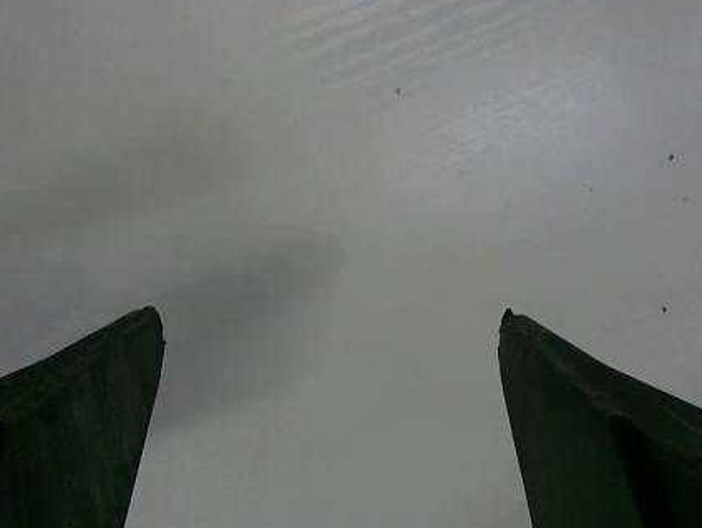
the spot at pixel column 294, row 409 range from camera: 23.6 cm
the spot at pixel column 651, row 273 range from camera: 26.5 cm
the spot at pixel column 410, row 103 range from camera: 20.1 cm
